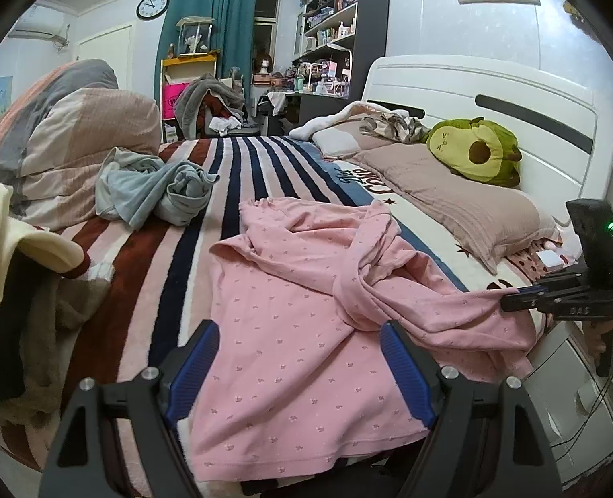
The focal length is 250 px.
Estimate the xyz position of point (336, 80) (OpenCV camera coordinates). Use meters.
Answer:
(0.263, -1.440, 1.747)

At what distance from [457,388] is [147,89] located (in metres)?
3.31

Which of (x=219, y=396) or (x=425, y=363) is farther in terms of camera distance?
(x=219, y=396)

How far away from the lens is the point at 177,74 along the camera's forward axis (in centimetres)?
193.1

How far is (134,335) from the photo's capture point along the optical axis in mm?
205

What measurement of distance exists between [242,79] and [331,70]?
1.09 meters

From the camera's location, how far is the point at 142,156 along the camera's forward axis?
469 mm

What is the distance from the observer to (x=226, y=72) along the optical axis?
2.15 meters

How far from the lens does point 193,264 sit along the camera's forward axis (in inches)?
12.54

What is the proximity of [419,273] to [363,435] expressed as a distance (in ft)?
0.73

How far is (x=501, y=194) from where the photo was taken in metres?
0.48

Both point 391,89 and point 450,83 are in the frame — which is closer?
point 450,83

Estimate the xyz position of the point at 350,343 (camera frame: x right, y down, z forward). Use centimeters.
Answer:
(4.5, 9.5, 23.4)

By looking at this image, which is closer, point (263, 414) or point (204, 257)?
point (263, 414)

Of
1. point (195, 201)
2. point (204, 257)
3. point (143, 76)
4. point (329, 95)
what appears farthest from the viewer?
point (143, 76)

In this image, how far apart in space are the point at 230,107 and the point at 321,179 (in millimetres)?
1673

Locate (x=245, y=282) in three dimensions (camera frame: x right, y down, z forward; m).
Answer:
(-0.075, 0.041, 0.296)

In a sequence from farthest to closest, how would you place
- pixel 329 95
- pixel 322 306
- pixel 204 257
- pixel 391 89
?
pixel 329 95, pixel 391 89, pixel 204 257, pixel 322 306

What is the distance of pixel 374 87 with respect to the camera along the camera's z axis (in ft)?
4.22

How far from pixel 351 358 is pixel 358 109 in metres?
1.18

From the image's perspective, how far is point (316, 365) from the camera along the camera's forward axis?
199 mm

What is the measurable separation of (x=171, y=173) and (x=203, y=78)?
180.3 centimetres

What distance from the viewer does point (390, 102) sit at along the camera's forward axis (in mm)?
1181
